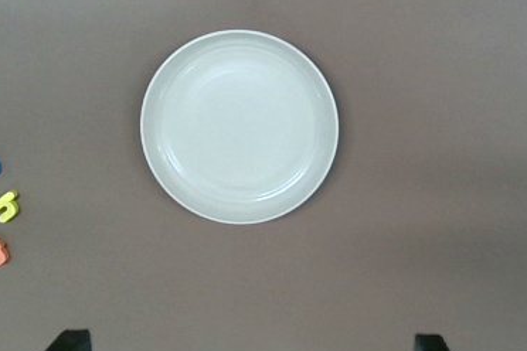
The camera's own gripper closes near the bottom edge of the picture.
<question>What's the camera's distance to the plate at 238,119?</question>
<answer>0.569 m</answer>
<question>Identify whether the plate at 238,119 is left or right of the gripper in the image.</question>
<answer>left</answer>
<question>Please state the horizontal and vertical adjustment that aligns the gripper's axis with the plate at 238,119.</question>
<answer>left 0.042 m / up 0.040 m</answer>
